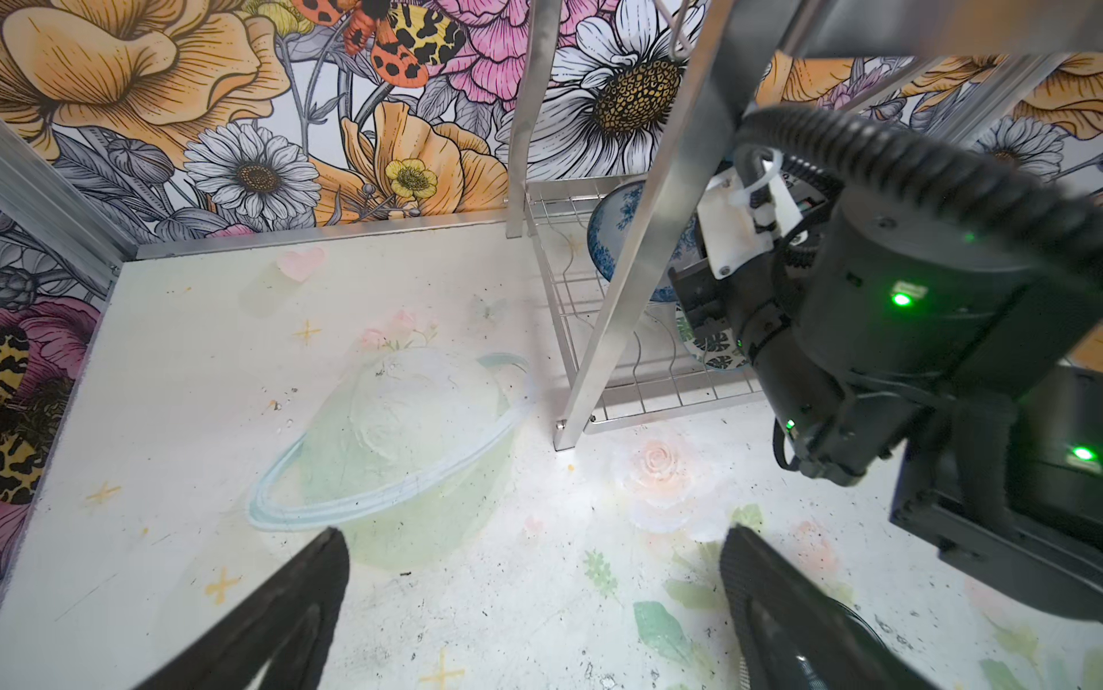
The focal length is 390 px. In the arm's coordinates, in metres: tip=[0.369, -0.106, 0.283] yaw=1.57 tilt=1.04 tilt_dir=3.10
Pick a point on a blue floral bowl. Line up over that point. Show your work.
Blue floral bowl: at (610, 221)
Where the gripper would land: (510, 589)
Error right in the picture ≈ 0.080 m
Error up in the picture ≈ 0.263 m
Picture right, in the arm's axes = (cos(yaw), sin(yaw)) = (cos(1.57), sin(1.57)) = (0.001, 1.000)
Picture up, in the arm's axes = (-sin(yaw), cos(yaw)) = (-1.000, 0.001)
Move = error right × picture right + error up × picture up = 0.080 × (0.001, 1.000) + 0.263 × (-1.000, 0.001) = (-0.263, 0.080) m
Target = tip + move = (0.369, -0.106) + (-0.263, 0.080) = (0.106, -0.026) m
Length of the move = √((-0.263)² + 0.080²) = 0.275 m
Lined up already (within 0.02 m)? 0.275 ≥ 0.02, so no
